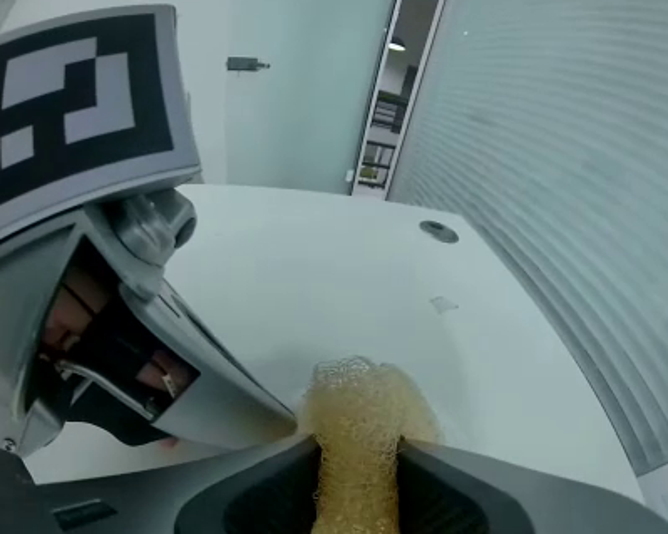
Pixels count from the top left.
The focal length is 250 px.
Let me know whether the point at (x=322, y=111) is farther from the camera than 350 centimetres. Write 1 for yes and 0 for no.
0
Identify whichever of the point at (x=546, y=300) and the point at (x=303, y=320) lies farther from the camera.
the point at (x=546, y=300)
Tell me the distance from the camera to the point at (x=166, y=360). Measure in centimetres.
approximately 6.9 centimetres
How far from the point at (x=166, y=360) is the point at (x=546, y=300) in centimetres?
approximately 45.7 centimetres
What is the depth value of the point at (x=317, y=246) in centimetres?
approximately 29.7 centimetres
How far from the camera would you say the point at (x=325, y=357) is in centimetres?
approximately 18.0 centimetres
